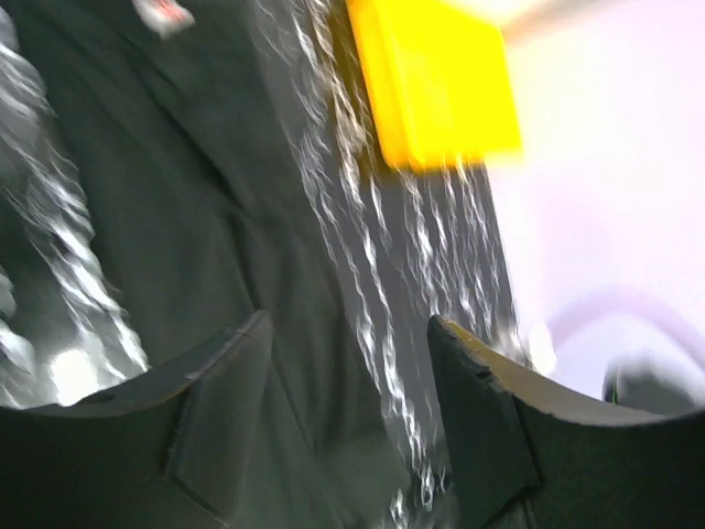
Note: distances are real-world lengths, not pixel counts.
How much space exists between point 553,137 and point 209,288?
0.681 m

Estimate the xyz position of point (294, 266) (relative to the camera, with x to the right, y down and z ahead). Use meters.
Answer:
(-0.062, -0.003, 0.451)

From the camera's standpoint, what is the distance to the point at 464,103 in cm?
67.2

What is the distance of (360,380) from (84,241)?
31.8 centimetres

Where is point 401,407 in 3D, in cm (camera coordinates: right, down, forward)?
(6.1, 17.9, 55.3)

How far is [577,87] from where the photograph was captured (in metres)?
0.737

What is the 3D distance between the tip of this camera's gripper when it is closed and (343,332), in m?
0.346

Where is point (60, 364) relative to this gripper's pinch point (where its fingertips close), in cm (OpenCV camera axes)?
(-20.2, 4.7, 14.5)

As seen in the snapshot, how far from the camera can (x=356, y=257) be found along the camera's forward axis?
20.55 inches

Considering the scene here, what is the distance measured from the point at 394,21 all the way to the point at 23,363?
0.552 m

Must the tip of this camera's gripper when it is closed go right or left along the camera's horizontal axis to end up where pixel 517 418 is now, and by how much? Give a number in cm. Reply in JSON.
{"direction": "right", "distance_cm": 2.9}

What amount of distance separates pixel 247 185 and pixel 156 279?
12.7 cm

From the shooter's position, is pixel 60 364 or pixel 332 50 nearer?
pixel 60 364

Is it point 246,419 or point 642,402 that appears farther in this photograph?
point 642,402

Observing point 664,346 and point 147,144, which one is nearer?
point 147,144

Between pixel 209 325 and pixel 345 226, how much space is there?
0.679 ft

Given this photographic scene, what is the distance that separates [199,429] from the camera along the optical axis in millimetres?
83

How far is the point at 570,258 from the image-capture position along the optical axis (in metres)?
0.801

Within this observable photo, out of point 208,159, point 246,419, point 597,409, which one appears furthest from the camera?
point 208,159

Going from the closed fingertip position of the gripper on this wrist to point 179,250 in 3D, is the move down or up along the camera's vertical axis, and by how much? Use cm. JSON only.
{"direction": "up", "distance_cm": 3.4}

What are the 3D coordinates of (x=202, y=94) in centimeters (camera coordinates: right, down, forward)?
(-14.0, -16.1, 39.3)

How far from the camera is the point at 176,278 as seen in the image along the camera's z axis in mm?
360

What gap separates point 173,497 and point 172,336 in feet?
0.997

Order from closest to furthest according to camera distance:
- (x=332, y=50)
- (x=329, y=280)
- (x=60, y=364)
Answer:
(x=60, y=364) → (x=329, y=280) → (x=332, y=50)

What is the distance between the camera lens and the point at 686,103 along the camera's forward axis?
64.8 centimetres

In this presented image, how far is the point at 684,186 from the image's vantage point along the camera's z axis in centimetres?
67.1

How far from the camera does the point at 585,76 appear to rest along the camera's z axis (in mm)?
726
